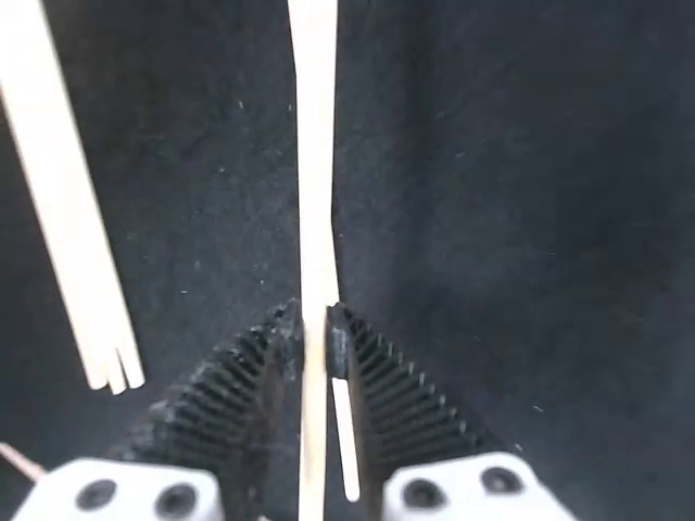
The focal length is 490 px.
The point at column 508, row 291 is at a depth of 7 inches.
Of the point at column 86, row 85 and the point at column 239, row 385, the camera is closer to the point at column 239, row 385.
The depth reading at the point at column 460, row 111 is 6 inches.
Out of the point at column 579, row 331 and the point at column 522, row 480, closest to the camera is the point at column 522, row 480.
